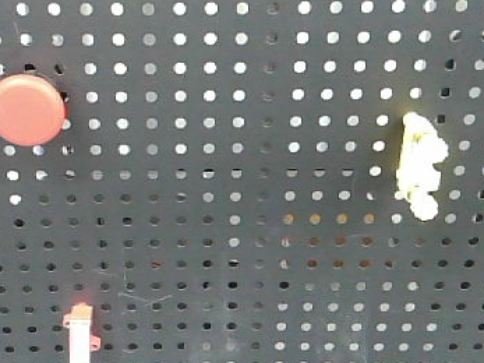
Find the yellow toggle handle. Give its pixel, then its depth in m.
(426, 147), 0.344 m
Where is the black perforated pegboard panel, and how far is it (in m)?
(237, 35), 0.353 m
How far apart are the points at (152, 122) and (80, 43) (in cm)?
5.7
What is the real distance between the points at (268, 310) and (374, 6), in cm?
19.6
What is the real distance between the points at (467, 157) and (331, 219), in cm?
8.4
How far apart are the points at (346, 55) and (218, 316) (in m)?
0.18
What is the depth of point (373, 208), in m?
0.40
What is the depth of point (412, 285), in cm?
42.6
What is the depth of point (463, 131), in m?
0.38
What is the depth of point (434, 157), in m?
0.34
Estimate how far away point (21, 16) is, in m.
0.35
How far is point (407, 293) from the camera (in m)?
0.43
